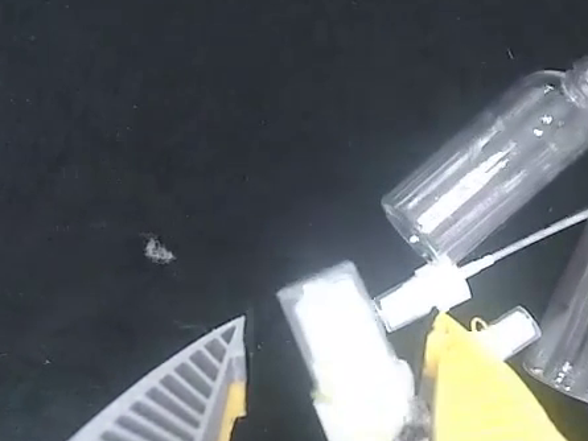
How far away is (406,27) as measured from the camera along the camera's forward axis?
0.26m

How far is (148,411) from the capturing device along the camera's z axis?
99 millimetres

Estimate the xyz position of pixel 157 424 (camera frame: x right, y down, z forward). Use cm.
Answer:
(-2.2, 3.3, 9.7)

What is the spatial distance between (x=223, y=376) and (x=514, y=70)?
0.723ft

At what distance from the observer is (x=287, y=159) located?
10.42 inches

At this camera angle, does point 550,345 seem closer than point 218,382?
No

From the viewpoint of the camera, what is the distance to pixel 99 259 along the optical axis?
0.26 metres

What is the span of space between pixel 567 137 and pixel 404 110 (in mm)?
69

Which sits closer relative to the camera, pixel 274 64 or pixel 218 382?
pixel 218 382

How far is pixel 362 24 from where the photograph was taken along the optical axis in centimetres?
26.2

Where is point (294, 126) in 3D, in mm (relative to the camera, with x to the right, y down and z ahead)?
(0, -41, 263)

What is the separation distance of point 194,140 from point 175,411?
0.17 m

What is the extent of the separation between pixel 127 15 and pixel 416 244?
0.495 feet

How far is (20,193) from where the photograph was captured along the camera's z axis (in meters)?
0.25

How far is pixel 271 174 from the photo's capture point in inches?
10.42

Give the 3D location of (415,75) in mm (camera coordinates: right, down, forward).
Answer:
(54, -64, 268)

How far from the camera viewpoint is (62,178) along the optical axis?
25.5 cm

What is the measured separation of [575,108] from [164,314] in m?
0.19

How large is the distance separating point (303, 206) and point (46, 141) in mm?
109

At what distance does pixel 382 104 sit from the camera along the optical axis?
267 mm
